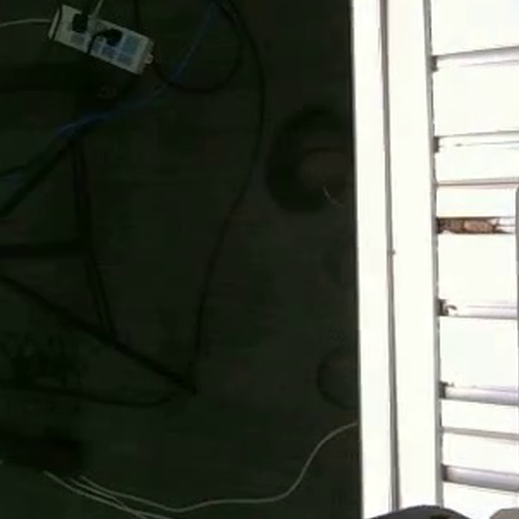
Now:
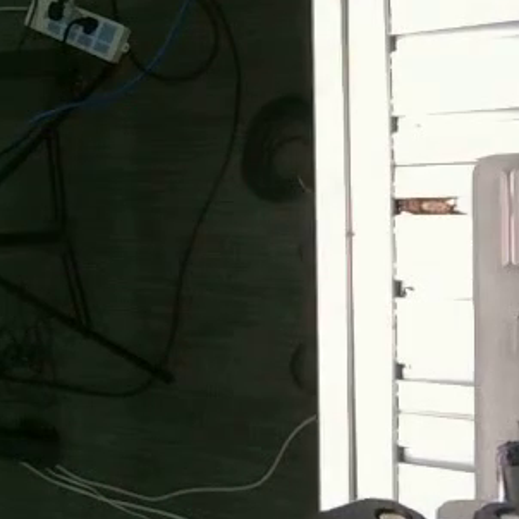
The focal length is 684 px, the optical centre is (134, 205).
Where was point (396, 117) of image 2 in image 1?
[437, 137]
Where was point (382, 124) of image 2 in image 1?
[424, 144]
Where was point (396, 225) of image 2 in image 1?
[438, 244]
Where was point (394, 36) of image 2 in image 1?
[435, 57]
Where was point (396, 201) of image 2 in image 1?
[438, 221]
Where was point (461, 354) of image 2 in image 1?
[505, 373]
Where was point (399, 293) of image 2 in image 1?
[441, 311]
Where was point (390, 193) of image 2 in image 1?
[433, 212]
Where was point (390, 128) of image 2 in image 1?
[432, 147]
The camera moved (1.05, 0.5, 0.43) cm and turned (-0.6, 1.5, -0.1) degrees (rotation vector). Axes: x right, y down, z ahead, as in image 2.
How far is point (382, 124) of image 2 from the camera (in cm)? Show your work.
Same point in image 1: (424, 144)
Lens distortion: small
With the camera's turn undone = (424, 144) rotated by (0.6, -1.5, 0.1) degrees = (403, 138)
Disparity in x = 403 - 382 = 21 px
Pixels from centre = 403 - 134 = 269 px
Depth = (focal length · move right - pixels from centre · move ahead) / disparity = (684 · 1.05 - 269 · 0.43) / 21 = (718.2 - 115.67) / 21 = 602.53 / 21 = 28.7 cm
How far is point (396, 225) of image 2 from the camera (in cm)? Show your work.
Same point in image 1: (438, 244)
Lens distortion: small
With the camera's turn undone = (438, 244) rotated by (0.6, -1.5, 0.1) degrees = (417, 237)
Disparity in x = 417 - 396 = 21 px
Pixels from centre = 417 - 134 = 283 px
Depth = (focal length · move right - pixels from centre · move ahead) / disparity = (684 · 1.05 - 283 · 0.43) / 21 = (718.2 - 121.69) / 21 = 596.51 / 21 = 28.4 cm
